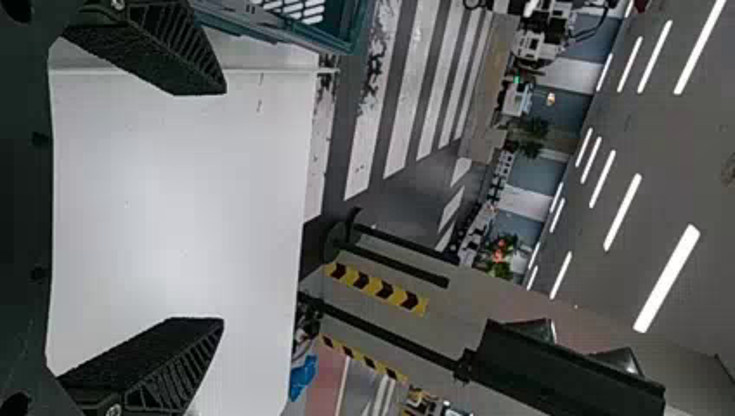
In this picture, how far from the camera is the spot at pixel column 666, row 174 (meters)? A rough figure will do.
4.49 meters
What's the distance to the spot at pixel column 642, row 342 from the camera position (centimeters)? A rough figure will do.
258 centimeters
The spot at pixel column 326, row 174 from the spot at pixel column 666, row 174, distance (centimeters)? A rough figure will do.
440 centimeters
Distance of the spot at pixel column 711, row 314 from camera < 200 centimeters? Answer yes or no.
no
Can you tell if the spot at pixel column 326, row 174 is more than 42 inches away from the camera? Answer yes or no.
yes
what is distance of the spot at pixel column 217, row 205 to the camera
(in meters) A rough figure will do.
0.51 meters
